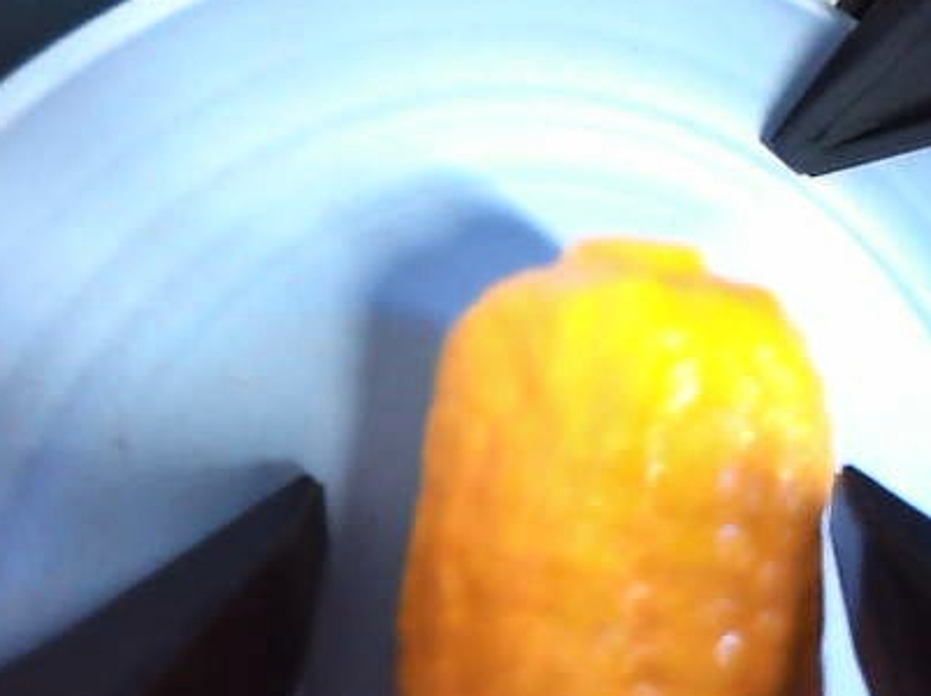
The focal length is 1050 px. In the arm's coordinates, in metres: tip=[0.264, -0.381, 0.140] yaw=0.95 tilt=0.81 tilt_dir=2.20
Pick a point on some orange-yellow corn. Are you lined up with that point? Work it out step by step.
Orange-yellow corn: at (611, 551)
Where the gripper would land, going straight down: (590, 500)
Error right in the image ≈ -0.004 m
Error up in the image ≈ -0.008 m
Image right, in the arm's axes = (cos(yaw), sin(yaw)) = (cos(0.95), sin(0.95)) = (0.582, 0.813)
Image up, in the arm's axes = (-sin(yaw), cos(yaw)) = (-0.813, 0.582)
Move = error right · image right + error up · image up = -0.004 · (0.582, 0.813) + (-0.008) · (-0.813, 0.582) = (0.004, -0.008) m
Goal = tip + move = (0.264, -0.381) + (0.004, -0.008) = (0.268, -0.389) m
Distance to move = √(0.004² + (-0.008)²) = 0.009 m
Lined up (within 0.02 m)? 0.009 < 0.02, so yes
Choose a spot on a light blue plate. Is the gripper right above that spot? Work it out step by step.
Light blue plate: at (126, 272)
Where the gripper would land, going straight down: (590, 500)
Error right in the image ≈ -0.053 m
Error up in the image ≈ 0.023 m
Image right, in the arm's axes = (cos(yaw), sin(yaw)) = (cos(0.95), sin(0.95)) = (0.582, 0.813)
Image up, in the arm's axes = (-sin(yaw), cos(yaw)) = (-0.813, 0.582)
Move = error right · image right + error up · image up = -0.053 · (0.582, 0.813) + 0.023 · (-0.813, 0.582) = (-0.050, -0.030) m
Goal = tip + move = (0.264, -0.381) + (-0.050, -0.030) = (0.214, -0.411) m
Distance to move = √((-0.050)² + (-0.030)²) = 0.058 m
Lined up (within 0.02 m)? 0.058 ≥ 0.02, so no
